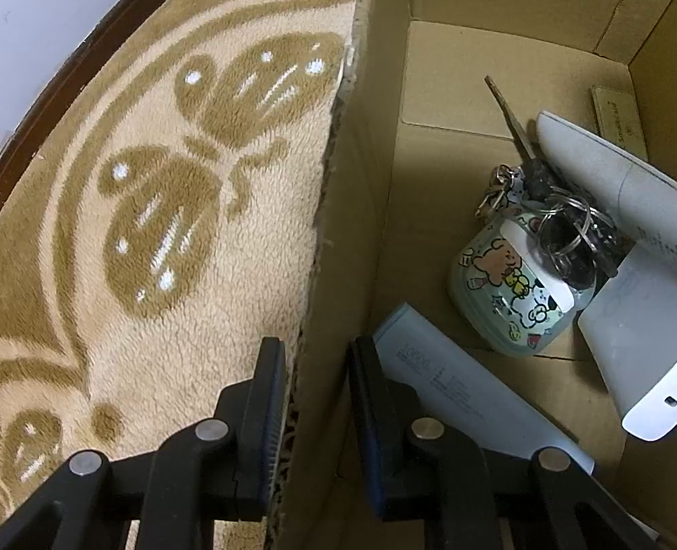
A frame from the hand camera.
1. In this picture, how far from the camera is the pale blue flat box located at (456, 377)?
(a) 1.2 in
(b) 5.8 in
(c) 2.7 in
b
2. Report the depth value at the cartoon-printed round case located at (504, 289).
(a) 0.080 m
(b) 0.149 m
b
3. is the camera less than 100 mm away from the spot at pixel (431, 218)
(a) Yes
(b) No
b
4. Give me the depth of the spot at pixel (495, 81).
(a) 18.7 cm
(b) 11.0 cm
a
